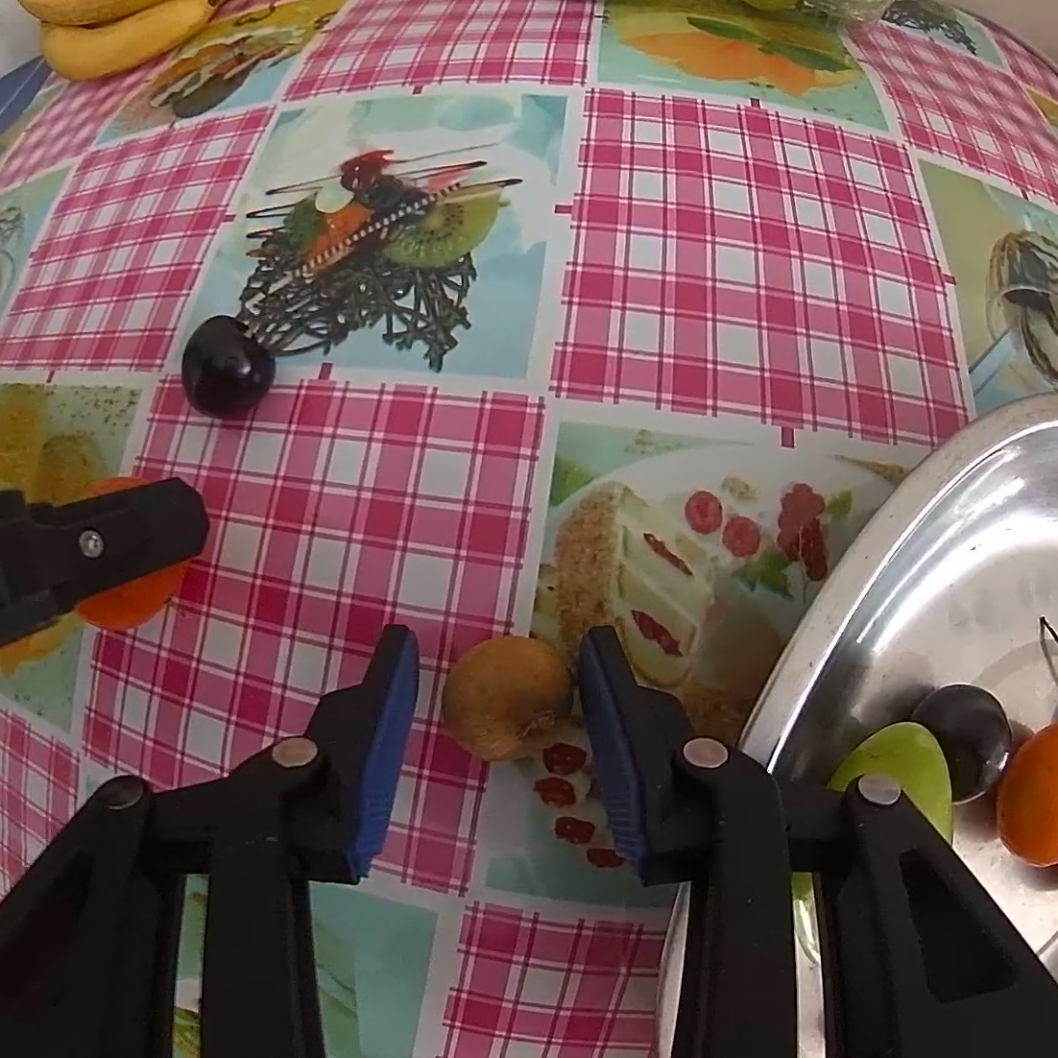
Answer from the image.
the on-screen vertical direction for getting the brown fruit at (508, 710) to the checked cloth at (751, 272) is up
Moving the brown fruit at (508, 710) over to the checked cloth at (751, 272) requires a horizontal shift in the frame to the right.
